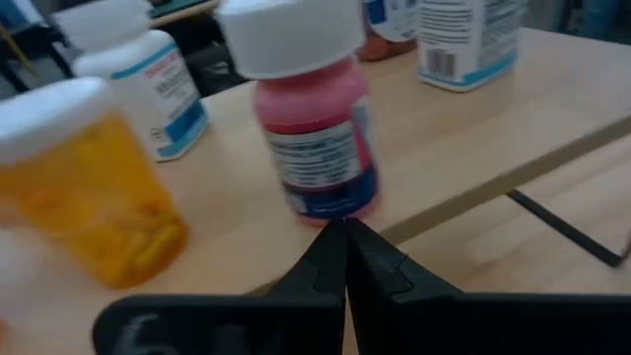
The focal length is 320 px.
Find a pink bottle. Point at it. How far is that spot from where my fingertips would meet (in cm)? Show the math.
Where the fingertips would meet: at (347, 236), depth ≈ 11.0 cm
Pink bottle: at (294, 39), depth ≈ 8.0 cm
Ahead = object depth - fingertip depth = 8.0 - 11.0 = -3.0 cm
Right of the fingertips ≈ -1.6 cm
Down from the fingertips ≈ -5.5 cm
Total distance = sqrt(ahead^2 + right^2 + down^2) = sqrt((-3.0)^2 + (-1.6)^2 + (-5.5)^2) = 6.5 cm
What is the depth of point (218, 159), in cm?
17.9
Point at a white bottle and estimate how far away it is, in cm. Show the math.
Location: (467, 34)
Edges: (419, 45), (517, 45)
Size in the image = 517 - 419 = 98 px
Real size ≈ 5.0 cm
Depth = focal length * real size / size in the image = 320 * 5.0 / 98 = 16.3 cm
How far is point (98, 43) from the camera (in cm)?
15.7
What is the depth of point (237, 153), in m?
0.18
